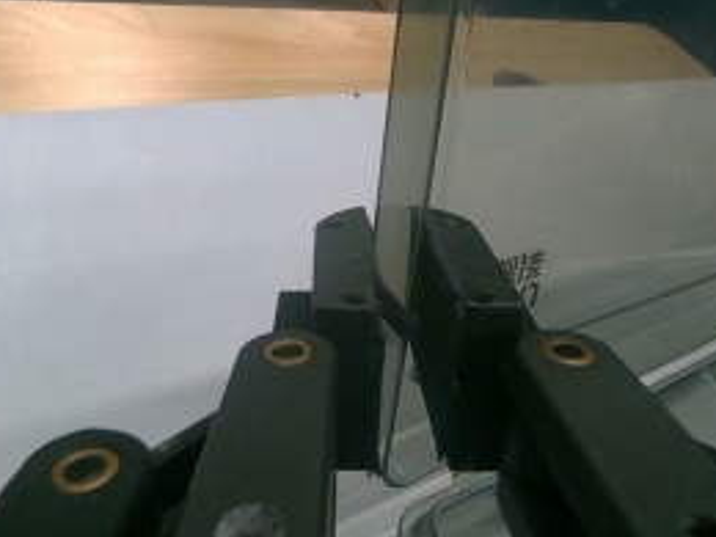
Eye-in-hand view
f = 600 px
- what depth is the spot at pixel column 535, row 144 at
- 0.134 m, roughly.
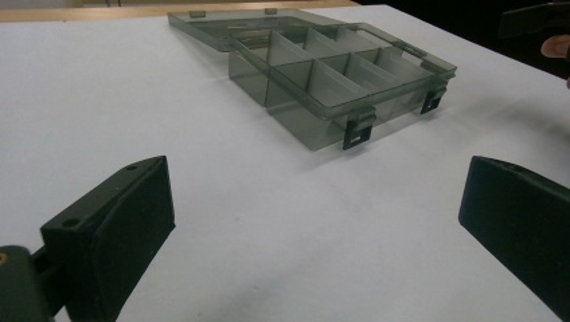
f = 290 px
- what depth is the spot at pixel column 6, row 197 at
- 0.151 m, roughly.
